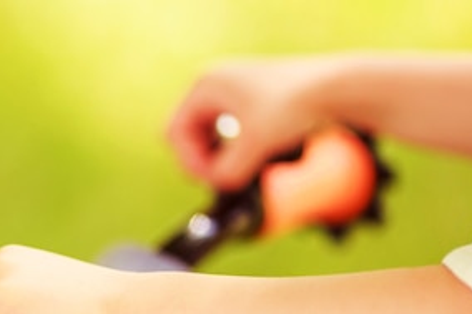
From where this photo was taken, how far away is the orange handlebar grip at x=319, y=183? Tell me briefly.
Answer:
The orange handlebar grip at x=319, y=183 sits about 0.846m away.
